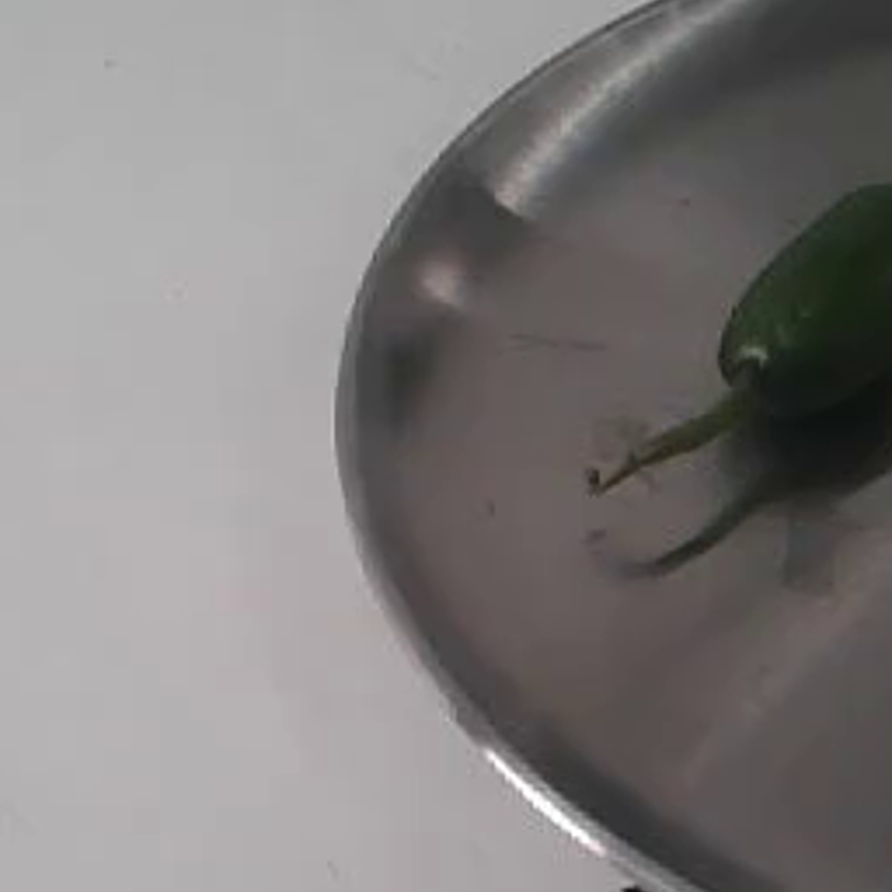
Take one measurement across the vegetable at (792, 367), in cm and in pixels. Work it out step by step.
Physical size ≈ 2.4 cm
Endpoints: (733, 308), (834, 409)
Size in pixels = √((834 − 733)² + (409 − 308)²) = 143 px
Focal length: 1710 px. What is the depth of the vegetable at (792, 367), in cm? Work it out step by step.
Depth = focal length × physical size ÷ size in pixels = 1710 × 2.4 ÷ 143 = 28.7 cm
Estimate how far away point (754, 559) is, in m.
0.280
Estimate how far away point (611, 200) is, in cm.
34.0
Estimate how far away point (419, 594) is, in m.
0.277
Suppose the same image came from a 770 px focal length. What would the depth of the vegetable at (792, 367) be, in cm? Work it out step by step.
Depth = focal length × physical size ÷ size in pixels = 770 × 2.4 ÷ 143 = 12.9 cm
